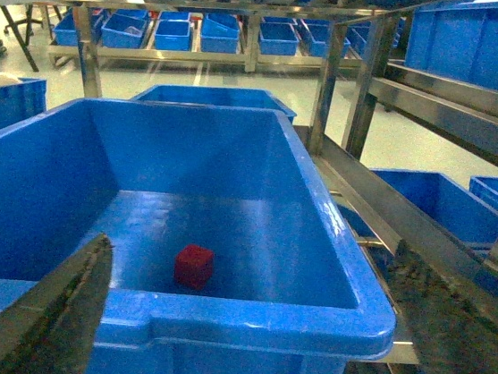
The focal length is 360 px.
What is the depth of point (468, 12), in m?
0.78
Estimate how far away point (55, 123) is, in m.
0.51
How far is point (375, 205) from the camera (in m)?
0.71
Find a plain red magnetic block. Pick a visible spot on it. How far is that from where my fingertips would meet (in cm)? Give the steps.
Where the fingertips would meet: at (252, 248), depth ~ 10.1 cm
Plain red magnetic block: at (195, 261), depth ~ 41.7 cm
Ahead = object depth - fingertip depth = 41.7 - 10.1 = 31.6 cm
Right of the fingertips ~ -3.9 cm
Down from the fingertips ~ 8.7 cm
Distance = sqrt(ahead**2 + right**2 + down**2) = sqrt(31.6**2 + (-3.9)**2 + 8.7**2) = 33.0 cm
